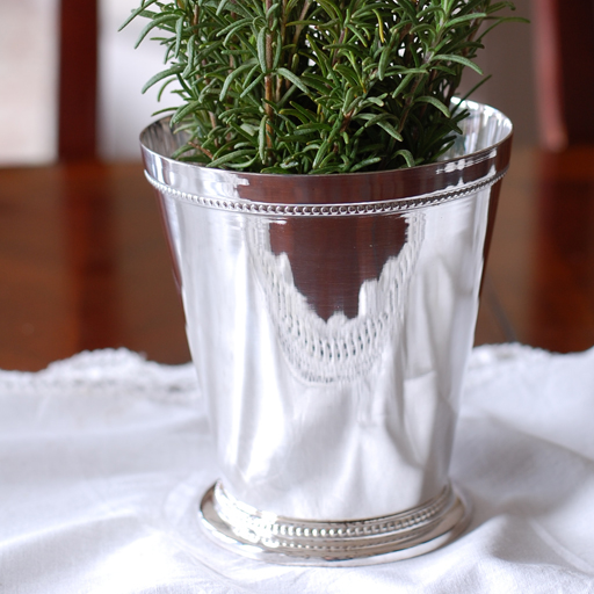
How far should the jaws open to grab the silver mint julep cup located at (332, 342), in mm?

about 107 mm

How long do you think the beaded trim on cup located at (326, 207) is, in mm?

about 90 mm

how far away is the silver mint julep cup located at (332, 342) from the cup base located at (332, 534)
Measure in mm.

about 57 mm

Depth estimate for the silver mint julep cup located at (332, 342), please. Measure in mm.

about 422 mm

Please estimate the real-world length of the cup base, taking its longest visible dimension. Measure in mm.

about 72 mm

